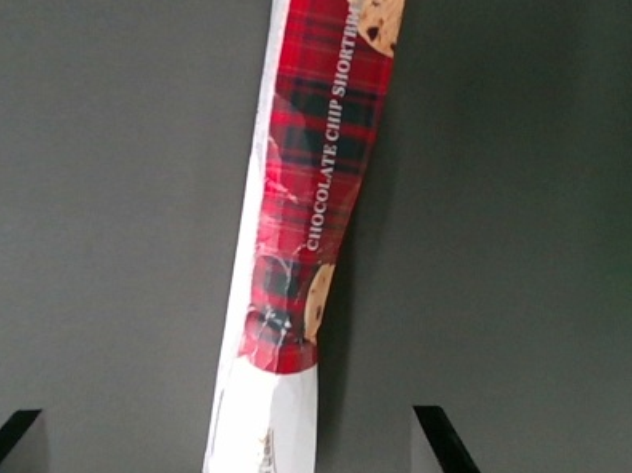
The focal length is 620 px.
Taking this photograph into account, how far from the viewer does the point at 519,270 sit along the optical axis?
327 mm

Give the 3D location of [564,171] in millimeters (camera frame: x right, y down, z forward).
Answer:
(126, -33, 326)

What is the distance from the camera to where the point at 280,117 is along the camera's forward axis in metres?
0.210

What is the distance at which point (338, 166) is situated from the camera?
0.214 meters

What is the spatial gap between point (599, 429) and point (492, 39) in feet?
0.722

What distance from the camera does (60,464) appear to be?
28.3 cm

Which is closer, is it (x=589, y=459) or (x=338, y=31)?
(x=338, y=31)

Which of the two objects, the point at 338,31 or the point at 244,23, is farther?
the point at 244,23

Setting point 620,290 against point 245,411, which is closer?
point 245,411

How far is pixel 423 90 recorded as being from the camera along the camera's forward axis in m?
0.302

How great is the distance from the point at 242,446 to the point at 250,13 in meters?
0.181

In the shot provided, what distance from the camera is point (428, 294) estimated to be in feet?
1.033

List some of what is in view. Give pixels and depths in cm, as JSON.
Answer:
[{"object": "box", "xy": [308, 266], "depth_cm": 22.0}]

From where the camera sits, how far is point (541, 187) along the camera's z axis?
1.065 feet

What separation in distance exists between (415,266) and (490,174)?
60 mm

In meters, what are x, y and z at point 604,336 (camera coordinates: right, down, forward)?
(0.154, 0.053, 0.347)

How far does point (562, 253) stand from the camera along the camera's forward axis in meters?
0.333

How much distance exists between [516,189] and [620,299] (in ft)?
0.289
